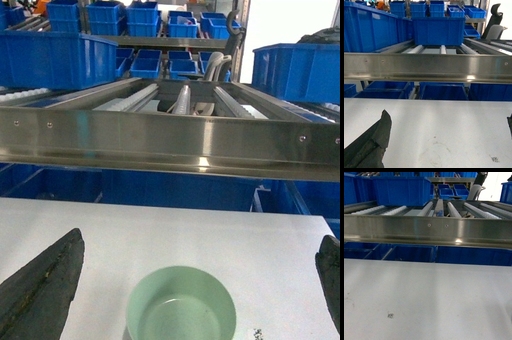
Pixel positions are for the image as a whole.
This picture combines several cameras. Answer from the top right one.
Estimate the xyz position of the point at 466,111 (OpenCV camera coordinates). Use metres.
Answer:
(0.137, 0.099, 0.492)

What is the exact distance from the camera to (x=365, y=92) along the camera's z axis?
3.827 ft

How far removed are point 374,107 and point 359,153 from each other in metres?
0.491

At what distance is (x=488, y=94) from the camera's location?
83.8cm

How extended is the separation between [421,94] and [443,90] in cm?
25.5

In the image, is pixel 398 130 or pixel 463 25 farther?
pixel 463 25

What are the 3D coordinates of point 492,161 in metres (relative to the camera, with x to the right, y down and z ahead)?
(0.157, 0.189, 0.324)

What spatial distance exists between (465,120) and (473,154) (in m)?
0.123

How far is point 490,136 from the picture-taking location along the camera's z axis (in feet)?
1.283

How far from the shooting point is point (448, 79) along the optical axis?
19.99 inches

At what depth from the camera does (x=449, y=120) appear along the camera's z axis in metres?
0.459

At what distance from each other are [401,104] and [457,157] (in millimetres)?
286

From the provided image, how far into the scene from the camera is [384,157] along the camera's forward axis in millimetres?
350

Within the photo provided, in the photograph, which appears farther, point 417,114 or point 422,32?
point 422,32

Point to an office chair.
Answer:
(494, 23)

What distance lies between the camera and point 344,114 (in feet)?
1.652

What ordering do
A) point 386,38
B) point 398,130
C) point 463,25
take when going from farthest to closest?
point 463,25, point 386,38, point 398,130

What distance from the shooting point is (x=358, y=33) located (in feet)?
1.632
